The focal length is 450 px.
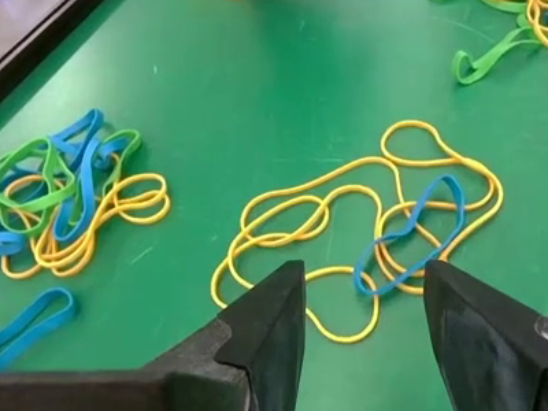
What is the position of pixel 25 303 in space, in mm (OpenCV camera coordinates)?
(-131, 52, 251)

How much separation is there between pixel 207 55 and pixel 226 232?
0.175 meters

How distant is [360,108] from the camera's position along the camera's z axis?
28.0 cm

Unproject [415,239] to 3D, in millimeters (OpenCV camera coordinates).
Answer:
(71, 17, 214)

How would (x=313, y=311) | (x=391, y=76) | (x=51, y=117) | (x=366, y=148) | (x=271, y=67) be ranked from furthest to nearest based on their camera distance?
1. (x=51, y=117)
2. (x=271, y=67)
3. (x=391, y=76)
4. (x=366, y=148)
5. (x=313, y=311)

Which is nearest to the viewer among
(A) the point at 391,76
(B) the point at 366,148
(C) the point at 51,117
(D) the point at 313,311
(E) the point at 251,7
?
(D) the point at 313,311

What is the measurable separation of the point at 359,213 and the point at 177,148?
133 mm

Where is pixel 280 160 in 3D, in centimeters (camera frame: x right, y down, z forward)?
(0.5, -2.7, 27.0)

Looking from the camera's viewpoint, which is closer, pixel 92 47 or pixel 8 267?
pixel 8 267

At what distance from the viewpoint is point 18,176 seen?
11.94 inches

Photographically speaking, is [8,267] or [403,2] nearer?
[8,267]

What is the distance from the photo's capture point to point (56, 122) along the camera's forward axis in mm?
348

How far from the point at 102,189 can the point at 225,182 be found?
0.076m

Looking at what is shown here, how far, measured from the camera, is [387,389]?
0.582 feet

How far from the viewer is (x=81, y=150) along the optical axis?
299 mm

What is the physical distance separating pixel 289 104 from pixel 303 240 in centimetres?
11.0

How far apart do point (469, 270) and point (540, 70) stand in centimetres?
15.5

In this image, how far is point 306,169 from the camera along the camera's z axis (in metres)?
0.260

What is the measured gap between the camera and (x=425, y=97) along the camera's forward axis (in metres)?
0.273

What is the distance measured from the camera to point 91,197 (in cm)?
26.7

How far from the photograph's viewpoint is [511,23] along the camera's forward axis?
0.973 ft

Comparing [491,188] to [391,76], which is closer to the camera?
[491,188]

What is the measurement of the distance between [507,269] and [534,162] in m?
0.069
